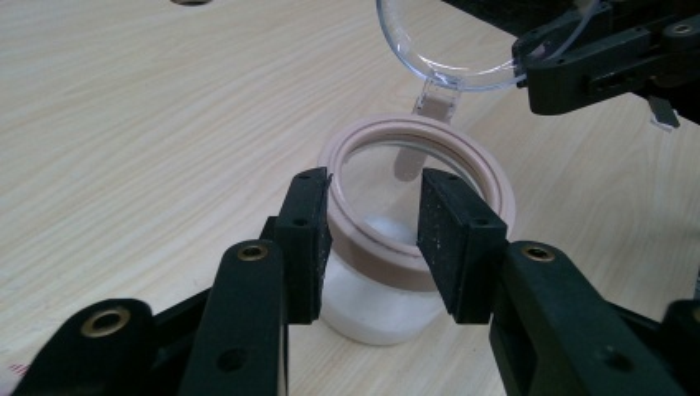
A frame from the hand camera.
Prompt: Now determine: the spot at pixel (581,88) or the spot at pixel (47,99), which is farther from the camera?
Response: The spot at pixel (47,99).

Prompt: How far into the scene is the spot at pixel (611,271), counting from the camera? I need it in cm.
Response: 24.4 centimeters.

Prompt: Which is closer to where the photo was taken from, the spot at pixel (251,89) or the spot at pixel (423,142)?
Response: The spot at pixel (423,142).

